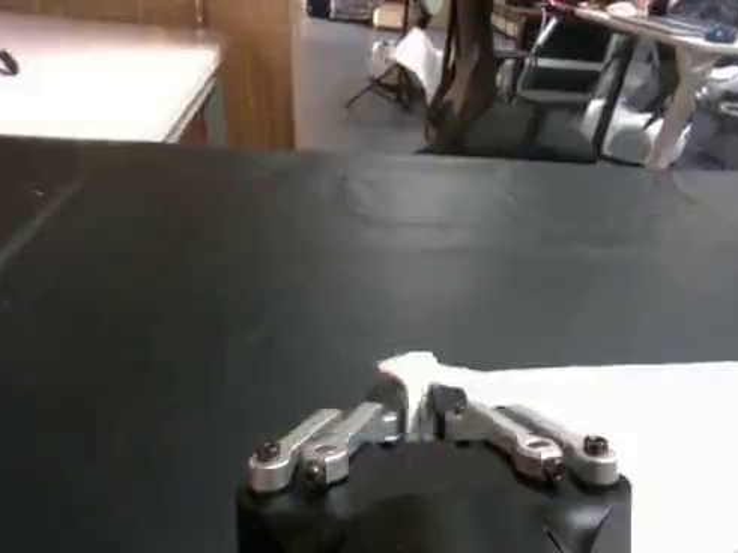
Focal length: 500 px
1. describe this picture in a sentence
A robot gripper is over a black surface at the edge of a white item, with a cluttered room behind it.
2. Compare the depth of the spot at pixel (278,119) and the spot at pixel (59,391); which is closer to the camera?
spot at pixel (59,391)
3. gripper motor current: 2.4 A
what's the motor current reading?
2.4 A
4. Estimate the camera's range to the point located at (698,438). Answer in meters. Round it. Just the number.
0.22
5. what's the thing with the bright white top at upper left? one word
Table
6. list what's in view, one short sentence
A metal-linked gripper, a flat white item, a black work surface, a white-topped table, and some chairs in the background.
